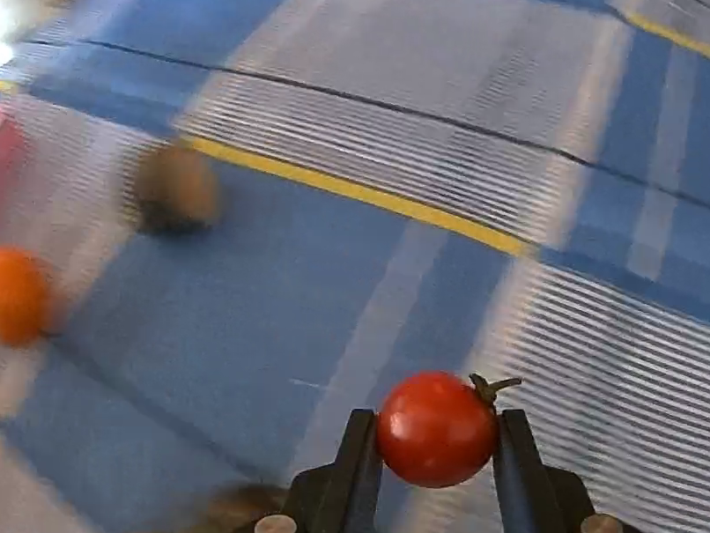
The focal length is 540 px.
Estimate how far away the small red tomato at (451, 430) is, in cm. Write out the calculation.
Actual size ~ 2.6 cm
Opposite edges: (377, 425), (496, 434)
Size in pixels = sqrt((496 - 377)**2 + (434 - 425)**2) = 119 px
Distance from the camera = focal length * actual size / size in pixels = 540 * 2.6 / 119 = 11.8 cm
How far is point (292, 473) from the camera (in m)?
0.160
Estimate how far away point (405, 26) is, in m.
0.259
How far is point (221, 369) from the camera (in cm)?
17.7
